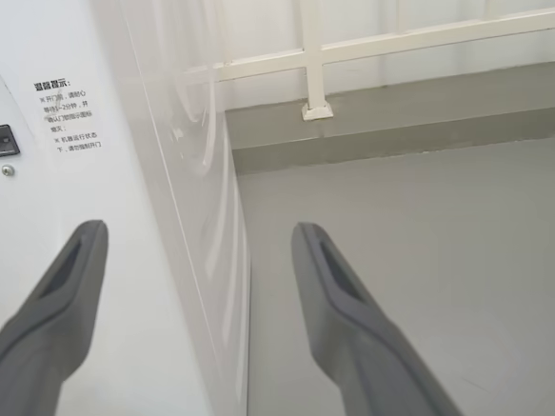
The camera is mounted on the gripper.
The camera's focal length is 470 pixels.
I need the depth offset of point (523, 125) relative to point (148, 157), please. 0.843m
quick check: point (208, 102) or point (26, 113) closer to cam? Point (26, 113)
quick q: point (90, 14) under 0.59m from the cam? Yes
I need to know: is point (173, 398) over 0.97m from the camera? No
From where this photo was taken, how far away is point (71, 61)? 0.245m
